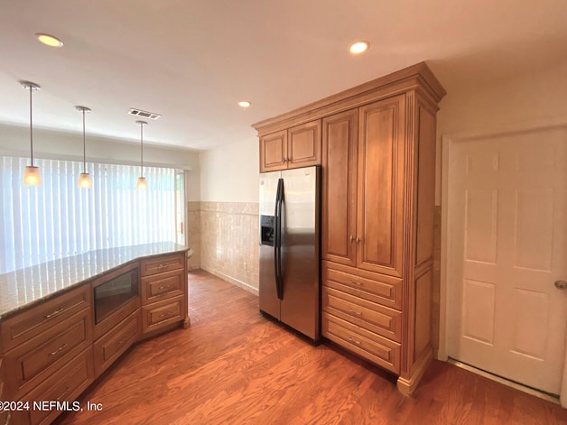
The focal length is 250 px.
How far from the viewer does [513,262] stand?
204 cm

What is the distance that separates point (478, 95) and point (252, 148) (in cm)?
284

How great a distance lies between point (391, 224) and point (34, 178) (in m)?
3.13

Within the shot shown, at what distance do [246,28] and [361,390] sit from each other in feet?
8.83

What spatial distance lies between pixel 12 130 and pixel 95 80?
2400 mm

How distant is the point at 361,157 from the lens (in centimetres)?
215

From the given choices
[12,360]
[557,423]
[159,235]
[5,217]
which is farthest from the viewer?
[159,235]

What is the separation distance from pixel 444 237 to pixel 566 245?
756mm

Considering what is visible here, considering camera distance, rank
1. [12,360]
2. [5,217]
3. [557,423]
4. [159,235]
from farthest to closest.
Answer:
1. [159,235]
2. [5,217]
3. [557,423]
4. [12,360]

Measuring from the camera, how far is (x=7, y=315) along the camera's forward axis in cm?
131

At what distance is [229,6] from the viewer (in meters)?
1.23

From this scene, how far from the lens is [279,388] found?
1.99 meters

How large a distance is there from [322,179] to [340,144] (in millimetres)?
370

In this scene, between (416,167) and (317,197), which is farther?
(317,197)

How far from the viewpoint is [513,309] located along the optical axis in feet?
6.75

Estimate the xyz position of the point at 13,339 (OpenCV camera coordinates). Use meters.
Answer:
(-1.51, 0.71, 1.35)

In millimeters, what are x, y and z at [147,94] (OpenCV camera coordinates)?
(-1267, -1102, 2273)

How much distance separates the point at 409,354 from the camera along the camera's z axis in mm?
1931

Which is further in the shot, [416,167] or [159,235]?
[159,235]

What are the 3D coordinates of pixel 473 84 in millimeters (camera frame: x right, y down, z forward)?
(1572, -1061, 2042)

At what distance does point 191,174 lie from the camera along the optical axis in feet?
16.9

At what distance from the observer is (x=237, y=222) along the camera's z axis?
4314 mm

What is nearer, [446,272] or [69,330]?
[69,330]
